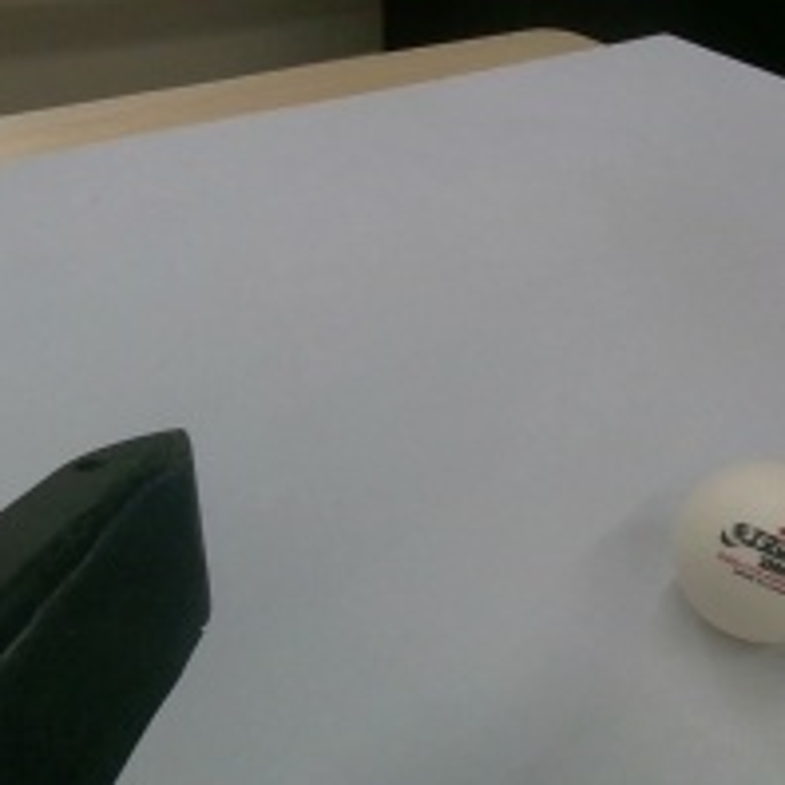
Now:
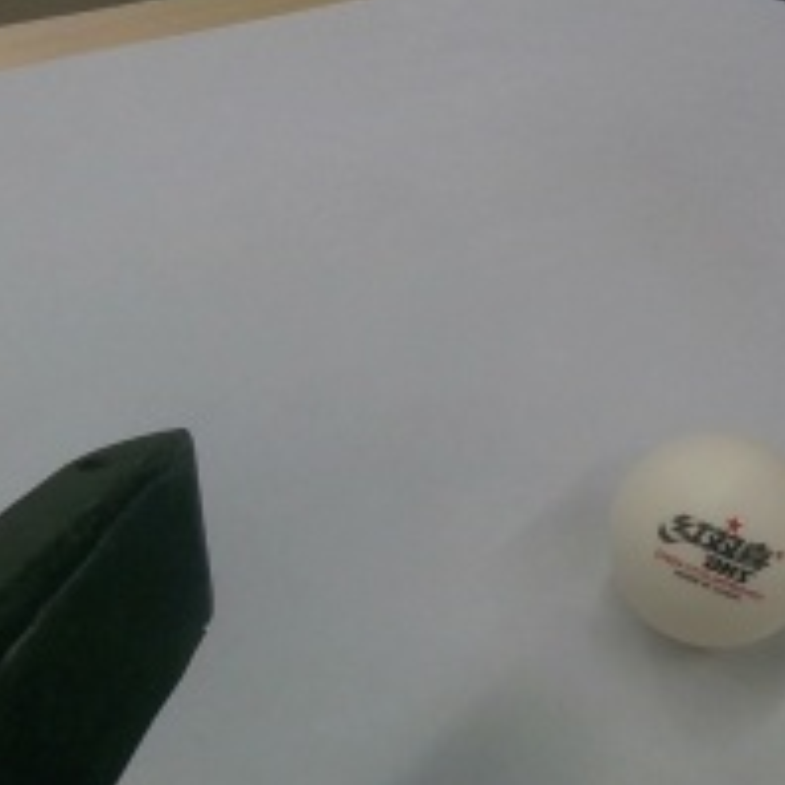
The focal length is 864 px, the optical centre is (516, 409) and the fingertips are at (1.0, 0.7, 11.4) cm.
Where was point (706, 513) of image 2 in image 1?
[760, 521]
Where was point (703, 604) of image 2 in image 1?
[757, 600]
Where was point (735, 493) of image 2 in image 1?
out of view
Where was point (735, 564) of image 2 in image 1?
out of view
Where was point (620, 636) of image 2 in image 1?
[680, 632]
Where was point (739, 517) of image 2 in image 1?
out of view
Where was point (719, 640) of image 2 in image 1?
[769, 635]
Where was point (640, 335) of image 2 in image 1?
[690, 383]
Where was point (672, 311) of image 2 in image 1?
[718, 364]
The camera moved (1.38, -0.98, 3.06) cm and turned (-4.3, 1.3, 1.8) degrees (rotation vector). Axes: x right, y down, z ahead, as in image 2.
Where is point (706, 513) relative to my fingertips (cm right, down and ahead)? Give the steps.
Same point in image 1: (760, 521)
Lens distortion: small
Corrected for the turn = (760, 521) rotated by (4.3, -1.3, -1.8) degrees = (740, 448)
Shift in y = 448 − 513 = -65 px
Pixels from centre = 448 − 409 = 39 px
Depth = (focal length × move down − pixels from centre × move ahead) / shift = (864 × (-0.98) − 39 × 3.06) / (-65) = (-846.72 − 119.34) / (-65) = -966.06 / (-65) = 14.9 cm
Right of the camera = (x − centre x) × depth / focal length = (706 − 516) × 14.9 / 864 = 3.3 cm
Down from the camera = (y − centre y) × depth / focal length = (513 − 409) × 14.9 / 864 = 1.8 cm
From the fingertips = (right, down, depth) − fingertips = (3.3, 1.8, 14.9) − (1.0, 0.7, 11.4) = (2.3, 1.1, 3.5) cm
Between the fingers? no
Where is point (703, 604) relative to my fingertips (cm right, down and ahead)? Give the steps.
Same point in image 1: (757, 600)
Lens distortion: small
Corrected for the turn = (757, 600) rotated by (4.3, -1.3, -1.8) degrees = (738, 525)
Shift in y = 525 − 604 = -79 px
Pixels from centre = 525 − 409 = 116 px
Depth = (focal length × move down − pixels from centre × move ahead) / shift = (864 × (-0.98) − 116 × 3.06) / (-79) = (-846.72 − 354.96) / (-79) = -1201.68 / (-79) = 15.2 cm
Right of the camera = (x − centre x) × depth / focal length = (703 − 516) × 15.2 / 864 = 3.3 cm
Down from the camera = (y − centre y) × depth / focal length = (604 − 409) × 15.2 / 864 = 3.4 cm
From the fingertips = (right, down, depth) − fingertips = (3.3, 3.4, 15.2) − (1.0, 0.7, 11.4) = (2.3, 2.7, 3.8) cm
Between the fingers? no
